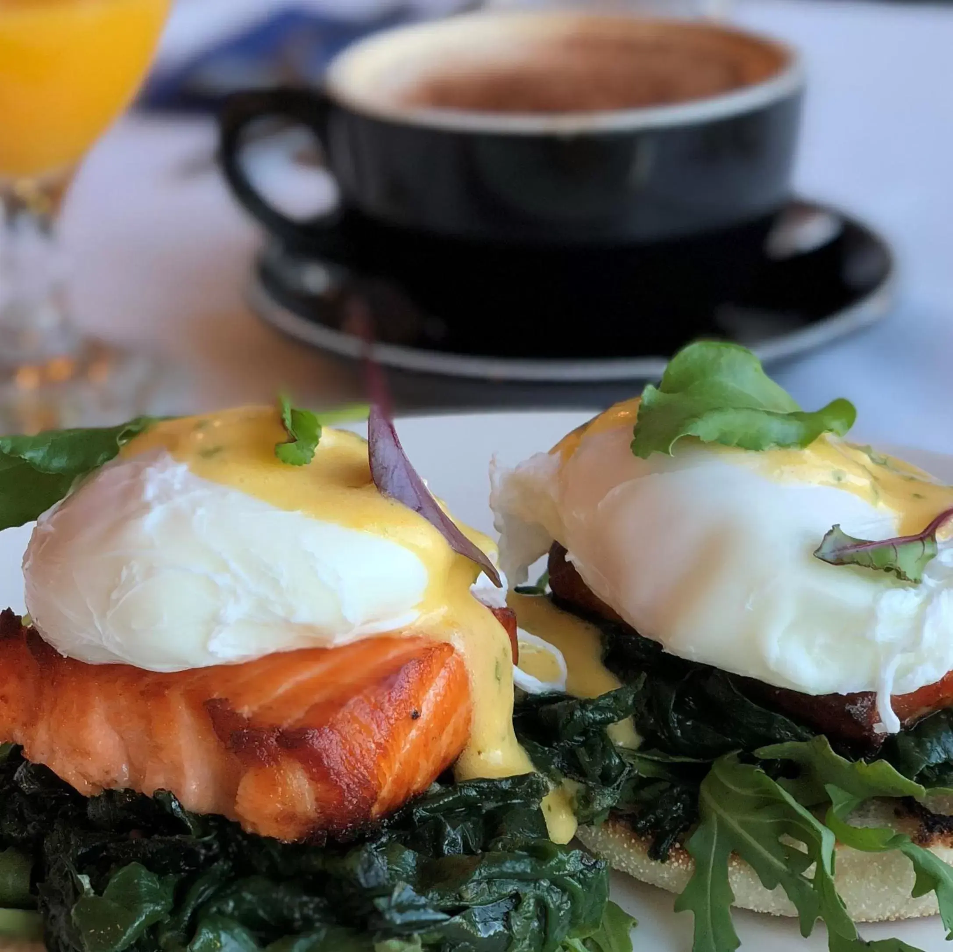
Along its longest axis, the poached egg at (259, 564) measures 7.4 cm.
The actual distance between the black coffee cup at (544, 174) and the poached egg at (259, 564) is close to 15.0 cm.
The object referred to as the black coffee cup is roughly 12.8 cm long.
Looking at the poached egg at (259, 564) and the black coffee cup, what sits nearer the lens is the poached egg.
